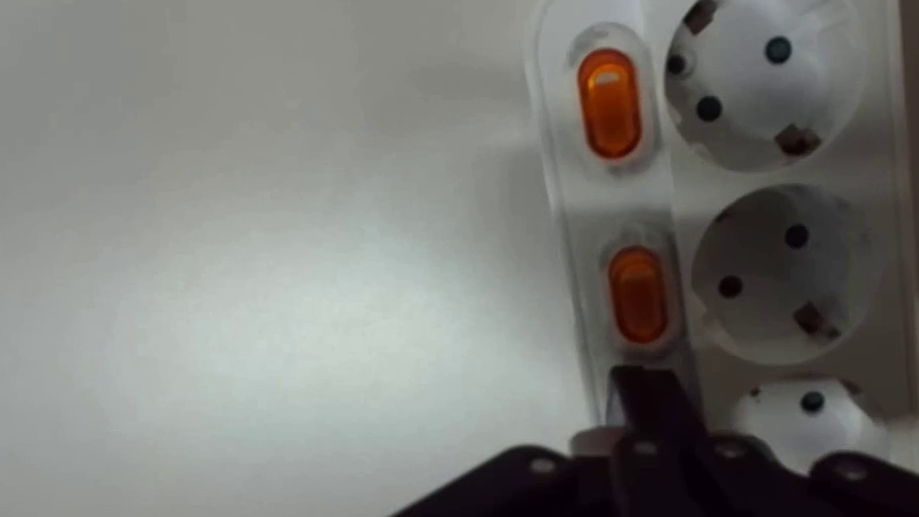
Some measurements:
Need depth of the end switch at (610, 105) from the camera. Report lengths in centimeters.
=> 15.6cm.
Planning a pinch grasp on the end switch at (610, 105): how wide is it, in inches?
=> 0.5in.
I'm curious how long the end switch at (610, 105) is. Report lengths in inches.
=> 0.9in.
